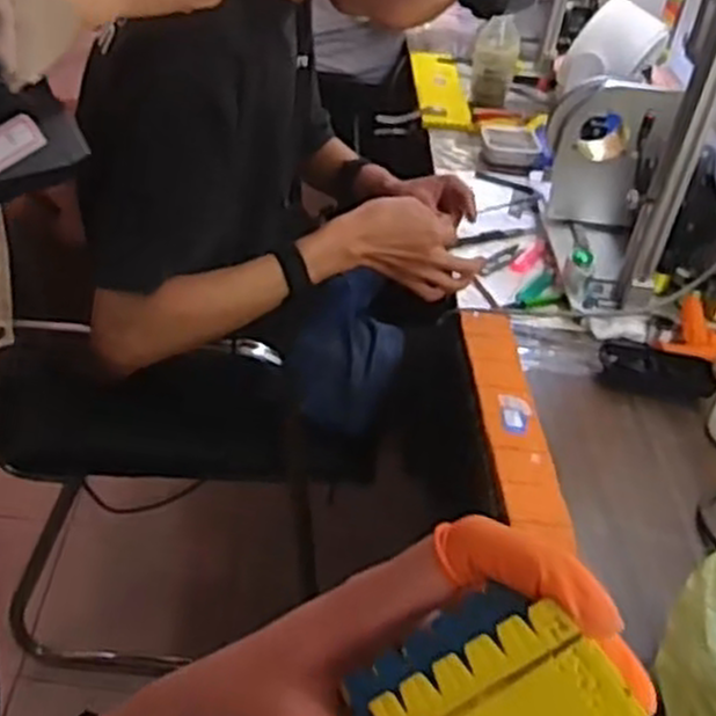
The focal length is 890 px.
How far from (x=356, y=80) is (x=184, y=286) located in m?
1.062

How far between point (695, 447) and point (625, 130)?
421mm

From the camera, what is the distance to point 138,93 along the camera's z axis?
83.6 centimetres

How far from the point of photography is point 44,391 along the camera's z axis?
3.498ft

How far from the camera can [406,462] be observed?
1.186 metres

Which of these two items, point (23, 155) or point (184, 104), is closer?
point (23, 155)

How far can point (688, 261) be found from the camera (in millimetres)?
1079

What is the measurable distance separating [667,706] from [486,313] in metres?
0.461

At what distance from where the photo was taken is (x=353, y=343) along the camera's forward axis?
112.3 centimetres

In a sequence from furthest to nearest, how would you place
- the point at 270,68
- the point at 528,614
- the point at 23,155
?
the point at 270,68 > the point at 23,155 > the point at 528,614

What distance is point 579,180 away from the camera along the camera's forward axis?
3.732 feet

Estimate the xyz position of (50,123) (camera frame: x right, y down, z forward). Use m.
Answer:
(-0.134, -0.102, 0.369)

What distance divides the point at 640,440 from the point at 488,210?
17.87 inches

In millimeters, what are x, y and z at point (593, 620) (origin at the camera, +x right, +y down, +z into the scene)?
(68, 77, 281)

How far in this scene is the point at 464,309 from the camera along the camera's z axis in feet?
3.270

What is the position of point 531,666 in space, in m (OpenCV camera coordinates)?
(0.049, 0.090, 0.277)

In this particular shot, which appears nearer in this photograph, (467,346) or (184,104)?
(184,104)

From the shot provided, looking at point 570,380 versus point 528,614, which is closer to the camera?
point 528,614

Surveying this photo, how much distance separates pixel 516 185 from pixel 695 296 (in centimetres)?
34.3

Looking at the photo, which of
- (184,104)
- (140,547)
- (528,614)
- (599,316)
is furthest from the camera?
(140,547)

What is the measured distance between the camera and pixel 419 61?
1671mm

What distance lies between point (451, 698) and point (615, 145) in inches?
37.41

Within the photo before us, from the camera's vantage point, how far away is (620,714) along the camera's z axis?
267 mm
